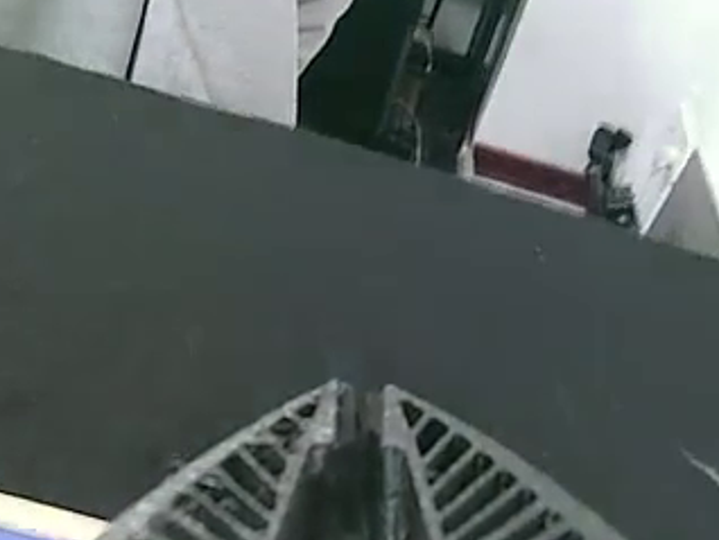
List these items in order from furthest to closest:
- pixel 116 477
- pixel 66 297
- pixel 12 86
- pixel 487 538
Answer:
pixel 12 86 > pixel 66 297 > pixel 116 477 > pixel 487 538

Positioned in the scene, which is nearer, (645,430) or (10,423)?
(10,423)

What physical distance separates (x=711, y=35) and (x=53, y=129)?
45.15 inches

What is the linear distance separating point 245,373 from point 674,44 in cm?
131.1

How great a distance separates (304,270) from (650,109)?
1.273 m

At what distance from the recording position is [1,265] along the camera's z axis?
1.385 feet

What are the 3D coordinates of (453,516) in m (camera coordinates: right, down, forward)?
(0.009, 0.024, 0.101)

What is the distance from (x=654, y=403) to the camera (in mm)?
446

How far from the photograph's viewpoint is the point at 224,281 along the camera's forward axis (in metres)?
0.444

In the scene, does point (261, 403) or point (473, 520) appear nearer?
point (473, 520)

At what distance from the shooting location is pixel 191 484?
0.344ft

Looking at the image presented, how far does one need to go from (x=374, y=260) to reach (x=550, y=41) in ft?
5.112

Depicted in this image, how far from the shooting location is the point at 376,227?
496 millimetres

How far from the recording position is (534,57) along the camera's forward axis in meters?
1.954

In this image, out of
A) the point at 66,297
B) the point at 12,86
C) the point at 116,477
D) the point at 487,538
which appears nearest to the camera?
the point at 487,538

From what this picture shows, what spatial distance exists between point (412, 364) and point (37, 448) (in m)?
0.150

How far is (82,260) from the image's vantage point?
0.433m

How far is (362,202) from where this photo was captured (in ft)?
1.671

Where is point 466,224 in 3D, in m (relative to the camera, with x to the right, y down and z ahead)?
(0.054, -0.023, 0.514)

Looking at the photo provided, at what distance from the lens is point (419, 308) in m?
0.458

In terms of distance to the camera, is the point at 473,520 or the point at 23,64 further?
the point at 23,64

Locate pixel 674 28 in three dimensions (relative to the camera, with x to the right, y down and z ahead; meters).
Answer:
(0.487, -0.373, 1.547)
